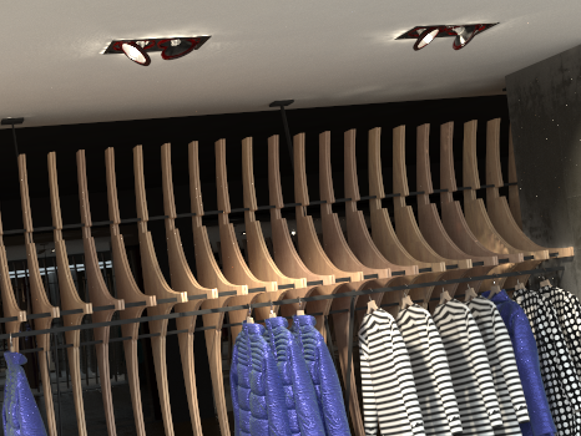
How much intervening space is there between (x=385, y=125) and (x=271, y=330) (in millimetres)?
4407

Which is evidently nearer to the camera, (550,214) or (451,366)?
(451,366)

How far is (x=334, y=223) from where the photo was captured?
739cm

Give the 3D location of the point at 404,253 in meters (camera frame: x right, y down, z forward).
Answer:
(0.75, 0.24, 7.29)

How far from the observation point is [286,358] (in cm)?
627

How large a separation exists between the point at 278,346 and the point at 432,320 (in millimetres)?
935

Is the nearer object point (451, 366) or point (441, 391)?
point (441, 391)

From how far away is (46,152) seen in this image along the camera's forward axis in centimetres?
952

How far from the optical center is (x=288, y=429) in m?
6.22

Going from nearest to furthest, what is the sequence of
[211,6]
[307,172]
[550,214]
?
[211,6] < [550,214] < [307,172]

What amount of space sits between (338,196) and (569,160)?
24.3 feet

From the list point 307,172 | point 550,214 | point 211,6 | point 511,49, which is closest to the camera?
point 211,6

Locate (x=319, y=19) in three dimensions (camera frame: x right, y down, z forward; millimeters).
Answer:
(138, -950, 5399)

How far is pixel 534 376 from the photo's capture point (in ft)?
22.0

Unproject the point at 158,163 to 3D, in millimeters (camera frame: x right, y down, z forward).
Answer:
(-1344, -550, 11290)

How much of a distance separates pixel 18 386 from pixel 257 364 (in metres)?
1.38

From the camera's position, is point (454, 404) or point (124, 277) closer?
point (454, 404)

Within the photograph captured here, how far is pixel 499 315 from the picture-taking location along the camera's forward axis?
6.71 metres

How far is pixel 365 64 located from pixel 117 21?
2.12 meters

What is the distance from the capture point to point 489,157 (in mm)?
7968

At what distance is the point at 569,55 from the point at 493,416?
7.58 feet

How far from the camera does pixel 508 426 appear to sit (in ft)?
21.9

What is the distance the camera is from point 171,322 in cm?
1355
